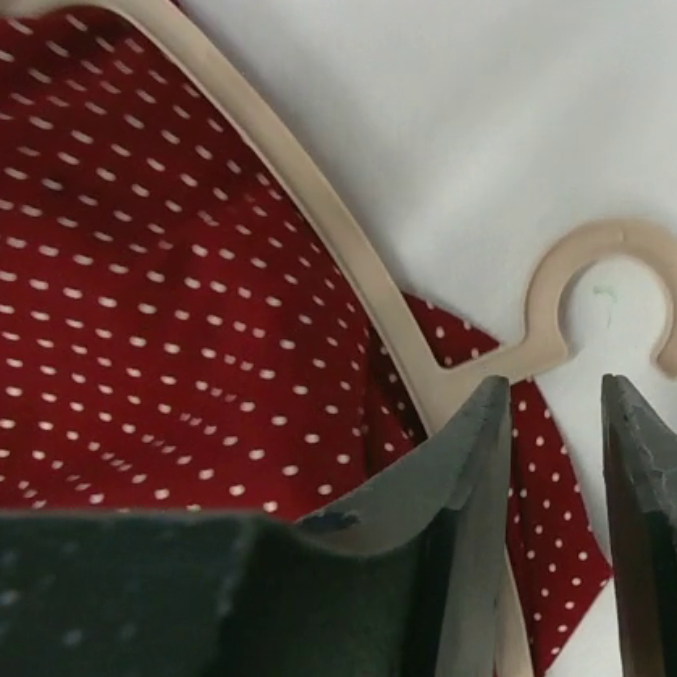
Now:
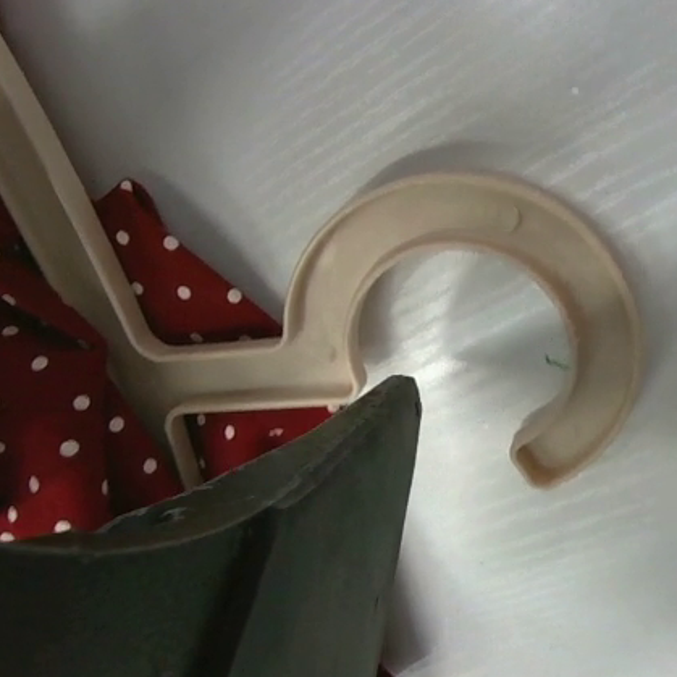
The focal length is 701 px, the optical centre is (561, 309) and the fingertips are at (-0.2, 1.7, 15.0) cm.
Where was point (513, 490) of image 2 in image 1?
[658, 391]
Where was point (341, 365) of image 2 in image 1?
[554, 344]
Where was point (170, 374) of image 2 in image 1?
[454, 379]
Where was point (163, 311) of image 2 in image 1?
[436, 346]
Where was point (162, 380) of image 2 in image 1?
[449, 384]
